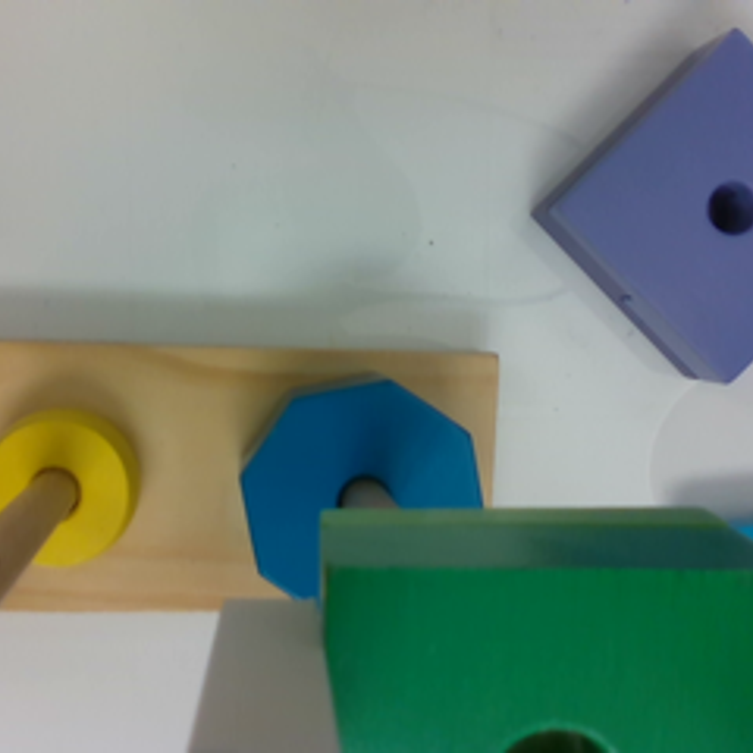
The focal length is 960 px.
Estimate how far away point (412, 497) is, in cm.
28.3
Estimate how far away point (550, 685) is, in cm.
12.6
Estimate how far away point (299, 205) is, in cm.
32.2
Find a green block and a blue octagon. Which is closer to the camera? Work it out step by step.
Green block: at (550, 644), depth ≈ 12.6 cm
Blue octagon: at (315, 484), depth ≈ 28.1 cm
Comparison: 12.6 < 28.1
Answer: green block
